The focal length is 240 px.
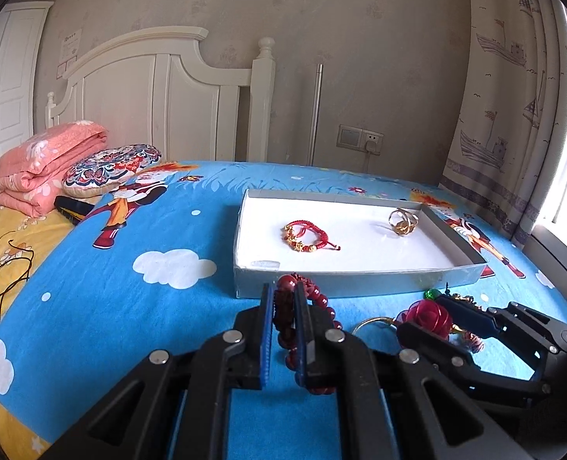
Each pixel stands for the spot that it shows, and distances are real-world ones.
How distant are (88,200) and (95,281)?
0.52 meters

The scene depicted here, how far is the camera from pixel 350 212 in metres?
0.34

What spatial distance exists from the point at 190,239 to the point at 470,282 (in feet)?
1.12

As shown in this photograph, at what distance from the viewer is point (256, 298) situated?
0.20 m

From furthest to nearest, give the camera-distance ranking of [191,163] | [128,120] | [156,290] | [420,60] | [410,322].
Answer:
1. [128,120]
2. [420,60]
3. [191,163]
4. [156,290]
5. [410,322]

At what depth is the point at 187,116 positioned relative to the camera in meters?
0.83

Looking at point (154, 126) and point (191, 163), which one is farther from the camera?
point (154, 126)

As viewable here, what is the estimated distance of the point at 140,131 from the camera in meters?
0.87

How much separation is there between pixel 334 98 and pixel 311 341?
896 mm

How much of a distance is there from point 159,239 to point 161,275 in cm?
6.7

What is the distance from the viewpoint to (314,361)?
0.07m

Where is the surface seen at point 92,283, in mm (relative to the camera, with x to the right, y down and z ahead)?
(-187, 51, 176)

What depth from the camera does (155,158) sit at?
0.67 meters

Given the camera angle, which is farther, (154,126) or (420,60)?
(154,126)

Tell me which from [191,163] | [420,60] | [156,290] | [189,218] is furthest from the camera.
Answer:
[420,60]

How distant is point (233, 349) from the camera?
2.69 inches

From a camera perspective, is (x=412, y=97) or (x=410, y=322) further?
(x=412, y=97)

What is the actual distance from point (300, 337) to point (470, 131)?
0.78 m

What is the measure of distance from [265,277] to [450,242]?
0.27 meters

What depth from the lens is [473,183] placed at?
527 millimetres

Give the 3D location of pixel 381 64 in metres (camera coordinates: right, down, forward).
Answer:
(0.363, -0.618, 0.684)

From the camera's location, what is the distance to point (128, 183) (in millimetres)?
380

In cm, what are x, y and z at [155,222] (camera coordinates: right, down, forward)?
(-16.9, -1.0, 28.5)
